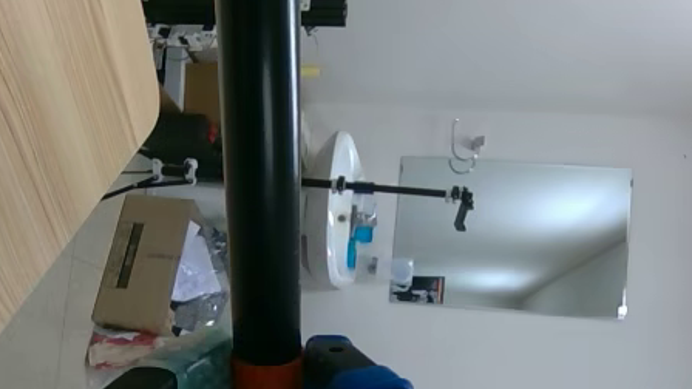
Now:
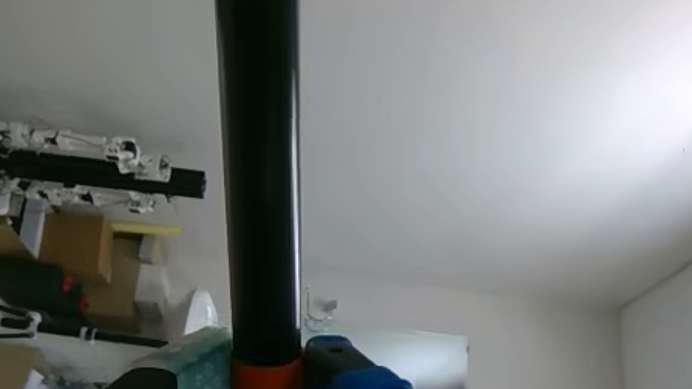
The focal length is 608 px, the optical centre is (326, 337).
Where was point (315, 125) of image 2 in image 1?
out of view
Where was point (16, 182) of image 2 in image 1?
[157, 30]
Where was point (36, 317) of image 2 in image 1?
[193, 163]
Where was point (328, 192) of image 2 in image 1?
[478, 8]
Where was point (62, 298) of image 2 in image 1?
[209, 149]
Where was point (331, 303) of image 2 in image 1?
[478, 139]
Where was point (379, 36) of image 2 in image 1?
out of view
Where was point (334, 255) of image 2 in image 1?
[482, 85]
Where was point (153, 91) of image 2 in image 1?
out of view
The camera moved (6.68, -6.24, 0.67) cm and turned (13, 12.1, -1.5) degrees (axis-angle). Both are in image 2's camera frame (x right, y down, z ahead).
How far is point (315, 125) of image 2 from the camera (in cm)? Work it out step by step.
In image 1: out of view, so can't triangulate
Depth ≈ 175.6 cm
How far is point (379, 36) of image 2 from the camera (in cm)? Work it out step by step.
In image 1: out of view, so can't triangulate
Depth ≈ 142.2 cm
